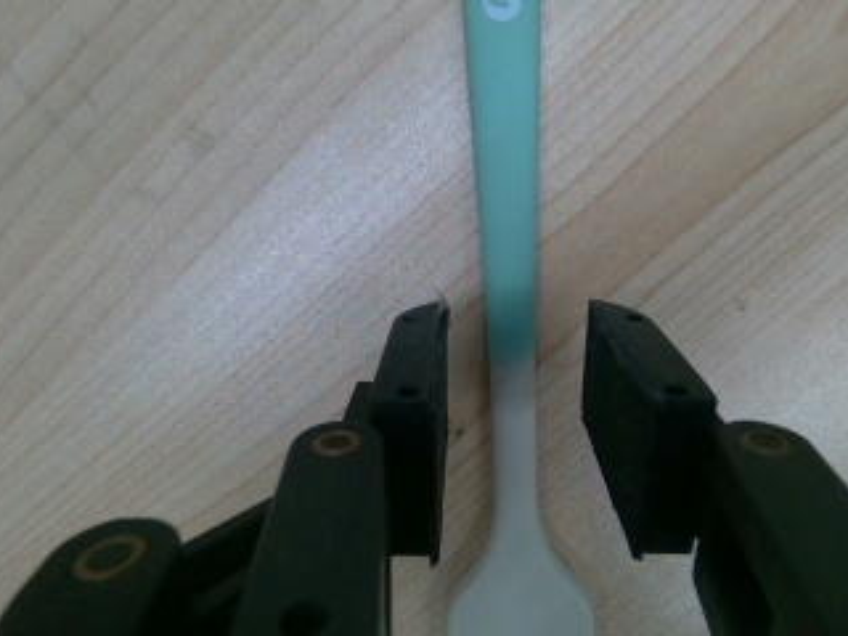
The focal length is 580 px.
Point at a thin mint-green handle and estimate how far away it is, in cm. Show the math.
Location: (502, 197)
Opposite edges: (478, 182), (536, 182)
Apparent size = 536 − 478 = 58 px
Actual size ≈ 1.2 cm
Distance = focal length × actual size / apparent size = 580 × 1.2 / 58 = 12.0 cm
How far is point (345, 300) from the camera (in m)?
0.12
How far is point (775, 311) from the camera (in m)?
0.12
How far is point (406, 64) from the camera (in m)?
0.12
